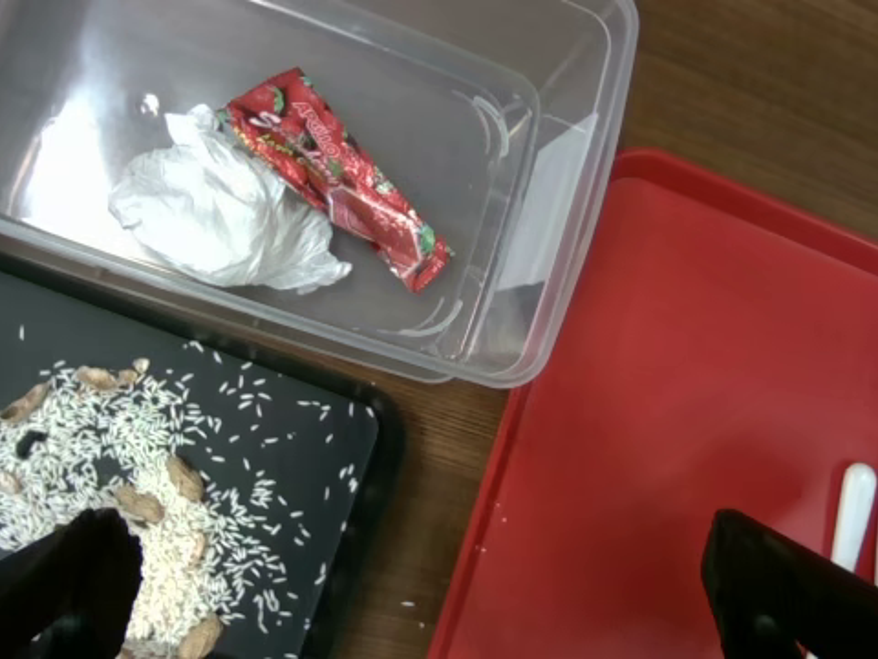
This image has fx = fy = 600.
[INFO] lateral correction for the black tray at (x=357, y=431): Left.
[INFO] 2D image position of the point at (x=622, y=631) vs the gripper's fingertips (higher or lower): Lower.
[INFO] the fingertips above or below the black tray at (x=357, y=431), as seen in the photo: Below.
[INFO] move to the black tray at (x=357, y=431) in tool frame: Left by 34 mm; down by 119 mm; forward by 196 mm.
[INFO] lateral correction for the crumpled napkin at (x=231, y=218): Left.
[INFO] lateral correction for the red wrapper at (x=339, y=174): Left.
